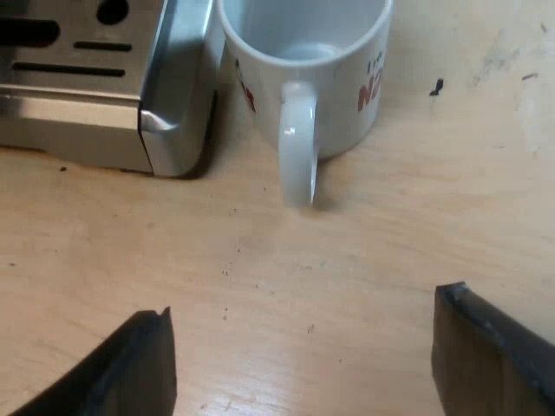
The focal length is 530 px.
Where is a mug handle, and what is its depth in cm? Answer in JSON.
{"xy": [297, 147], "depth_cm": 24.0}
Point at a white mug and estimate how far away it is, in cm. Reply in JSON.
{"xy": [303, 69], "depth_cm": 23.3}
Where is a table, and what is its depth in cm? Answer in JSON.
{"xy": [260, 260], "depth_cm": 30.7}
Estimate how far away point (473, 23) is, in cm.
34.1
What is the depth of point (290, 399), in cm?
28.2
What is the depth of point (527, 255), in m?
0.294
